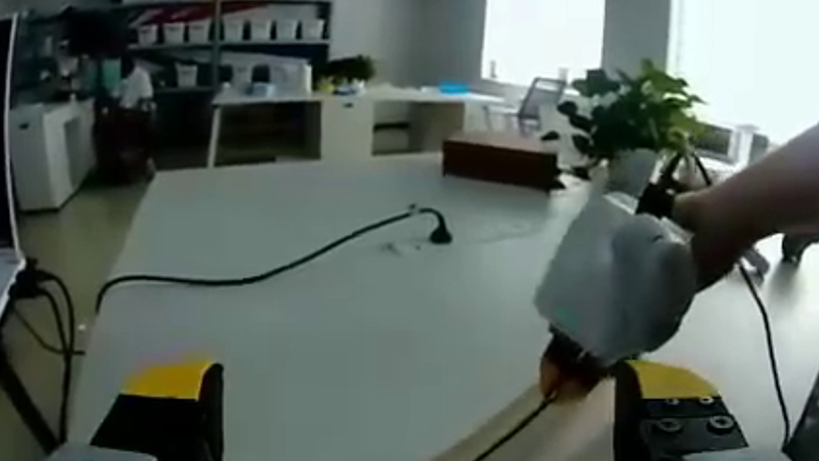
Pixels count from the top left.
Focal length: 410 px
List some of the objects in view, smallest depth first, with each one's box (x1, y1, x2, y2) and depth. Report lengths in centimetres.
- green potted plant: [558, 60, 702, 195]; 96.8 cm
- brown wooden box: [442, 130, 558, 193]; 104.1 cm
- white desk: [206, 86, 502, 167]; 303.0 cm
- white cabinet: [319, 97, 374, 160]; 303.2 cm
- gray mesh chair: [486, 78, 566, 136]; 315.8 cm
- green potted plant: [321, 54, 375, 93]; 331.3 cm

